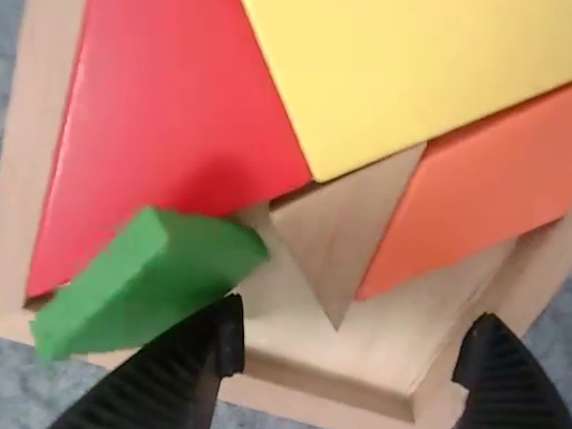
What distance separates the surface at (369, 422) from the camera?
13 centimeters
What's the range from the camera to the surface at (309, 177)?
10 centimeters
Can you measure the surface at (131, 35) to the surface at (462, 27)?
6 centimeters
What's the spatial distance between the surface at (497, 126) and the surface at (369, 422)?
8 centimeters
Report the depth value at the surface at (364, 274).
11 centimeters
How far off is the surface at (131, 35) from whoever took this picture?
9 centimeters
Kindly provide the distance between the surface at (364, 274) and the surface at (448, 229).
2 centimeters
